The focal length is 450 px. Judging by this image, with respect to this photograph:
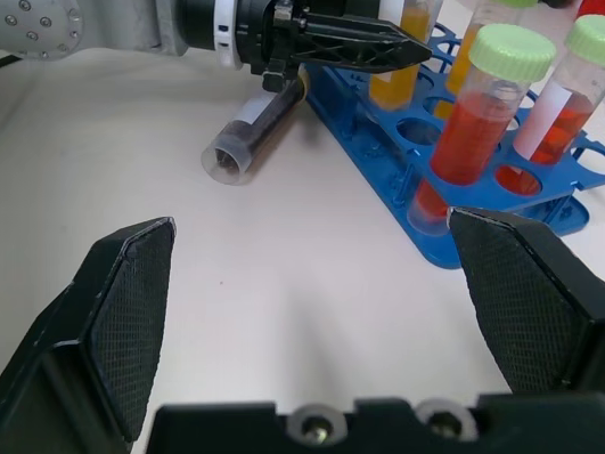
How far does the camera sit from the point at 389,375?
0.699 feet

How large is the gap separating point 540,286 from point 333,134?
0.27m

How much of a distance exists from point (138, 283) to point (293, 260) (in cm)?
17.2

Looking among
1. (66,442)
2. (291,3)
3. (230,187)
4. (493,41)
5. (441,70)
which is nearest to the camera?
(66,442)

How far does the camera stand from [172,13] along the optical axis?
246mm

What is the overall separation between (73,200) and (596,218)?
1.114 feet

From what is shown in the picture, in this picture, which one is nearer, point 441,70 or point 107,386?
point 107,386

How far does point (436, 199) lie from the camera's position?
0.25 meters

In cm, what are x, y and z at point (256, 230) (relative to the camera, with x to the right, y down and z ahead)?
(-2.6, 0.2, 25.8)

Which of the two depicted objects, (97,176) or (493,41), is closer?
(493,41)

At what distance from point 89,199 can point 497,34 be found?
22.4 cm

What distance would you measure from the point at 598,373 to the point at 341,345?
159 mm

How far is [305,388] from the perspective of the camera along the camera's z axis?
7.92 inches

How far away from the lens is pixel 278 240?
0.26 metres

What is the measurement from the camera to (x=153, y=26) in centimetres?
25.3

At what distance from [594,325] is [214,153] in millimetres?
259

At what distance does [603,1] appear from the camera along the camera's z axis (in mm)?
547

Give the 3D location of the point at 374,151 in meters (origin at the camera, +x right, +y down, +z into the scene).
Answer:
(0.049, -0.052, 0.312)

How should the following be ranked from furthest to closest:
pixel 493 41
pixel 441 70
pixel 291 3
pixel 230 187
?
pixel 441 70
pixel 230 187
pixel 291 3
pixel 493 41

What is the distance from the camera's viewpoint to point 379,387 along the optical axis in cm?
20.8

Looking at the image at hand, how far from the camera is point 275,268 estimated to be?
0.24 metres

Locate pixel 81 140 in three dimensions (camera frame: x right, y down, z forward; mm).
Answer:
(-143, -56, 281)
